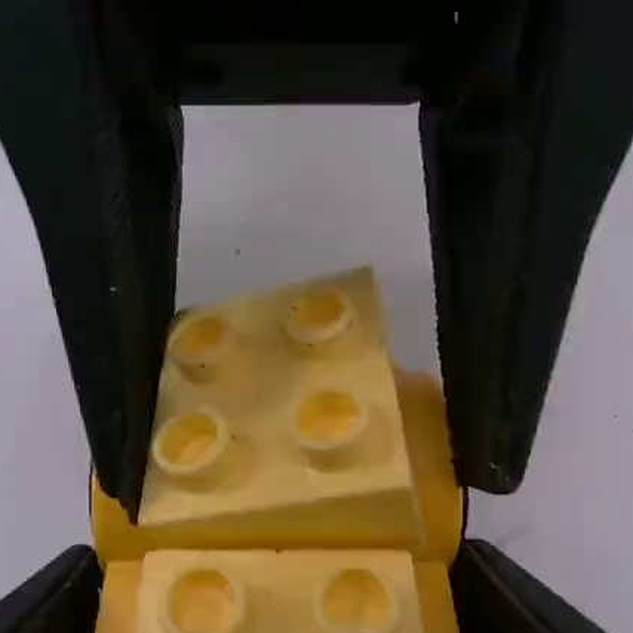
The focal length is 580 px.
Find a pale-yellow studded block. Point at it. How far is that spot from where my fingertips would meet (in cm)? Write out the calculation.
Where the fingertips would meet: at (281, 576), depth ≈ 9.5 cm
Pale-yellow studded block: at (280, 433), depth ≈ 7.4 cm
Forward = object depth - fingertip depth = 7.4 - 9.5 = -2.1 cm
Right of the fingertips ≈ 0.0 cm
Down from the fingertips ≈ -2.6 cm
Total distance = √(forward² + right² + down²) = √((-2.1)² + 0.0² + (-2.6)²) = 3.3 cm
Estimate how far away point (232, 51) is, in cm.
10.3
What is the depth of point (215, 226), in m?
0.179
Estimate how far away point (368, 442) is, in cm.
7.1
